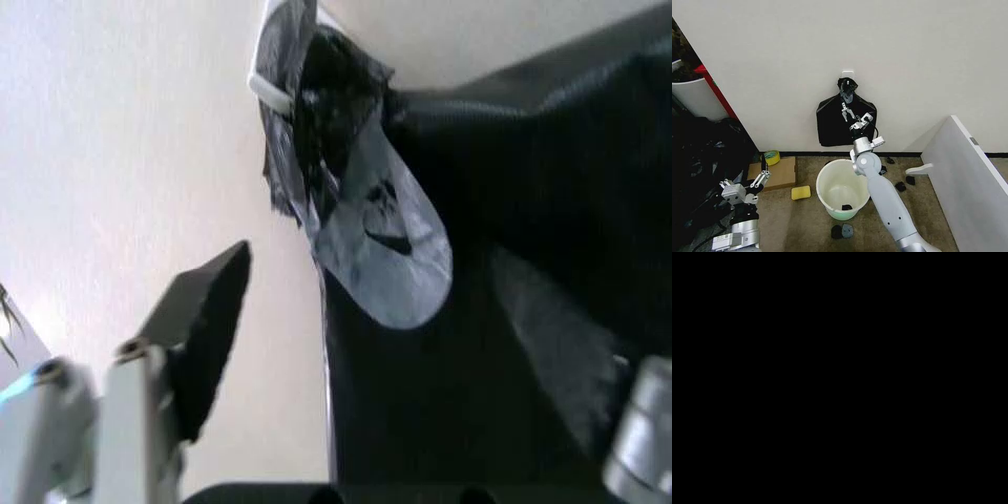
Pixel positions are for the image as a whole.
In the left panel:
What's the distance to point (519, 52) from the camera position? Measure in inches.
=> 5.0 inches.
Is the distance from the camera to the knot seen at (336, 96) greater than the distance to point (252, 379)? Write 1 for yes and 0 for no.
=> 0
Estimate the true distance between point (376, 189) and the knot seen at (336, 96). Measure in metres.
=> 0.024 metres.
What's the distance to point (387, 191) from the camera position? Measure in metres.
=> 0.099 metres.
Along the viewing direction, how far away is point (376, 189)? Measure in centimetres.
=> 10.2 centimetres.
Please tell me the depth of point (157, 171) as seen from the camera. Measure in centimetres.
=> 27.2 centimetres.
